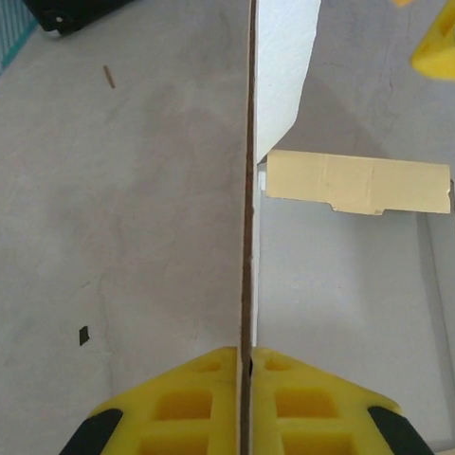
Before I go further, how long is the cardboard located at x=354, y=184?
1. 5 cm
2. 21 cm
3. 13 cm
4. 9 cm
3
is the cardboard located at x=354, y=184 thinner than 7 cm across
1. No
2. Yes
2
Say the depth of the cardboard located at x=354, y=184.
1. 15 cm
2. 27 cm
2
